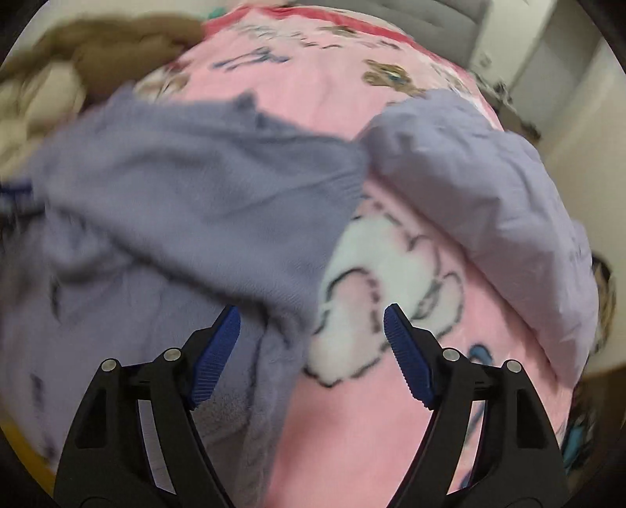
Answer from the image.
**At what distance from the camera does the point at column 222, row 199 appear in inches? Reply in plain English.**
The depth of the point at column 222, row 199 is 8.1 in.

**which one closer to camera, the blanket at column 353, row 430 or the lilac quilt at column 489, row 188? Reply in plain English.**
Between the blanket at column 353, row 430 and the lilac quilt at column 489, row 188, the one closer to the camera is the blanket.

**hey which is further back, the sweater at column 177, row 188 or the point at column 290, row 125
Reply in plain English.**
Comparing how far the sweater at column 177, row 188 and the point at column 290, row 125 are from the camera, the farther is the point at column 290, row 125.

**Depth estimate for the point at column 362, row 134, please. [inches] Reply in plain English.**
From the lens, the point at column 362, row 134 is about 10.7 in away.

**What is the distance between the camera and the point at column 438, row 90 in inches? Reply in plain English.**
The distance between the camera and the point at column 438, row 90 comes out to 12.6 in.

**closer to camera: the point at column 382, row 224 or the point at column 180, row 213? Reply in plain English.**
Between the point at column 382, row 224 and the point at column 180, row 213, the lens is nearest to the point at column 180, row 213.

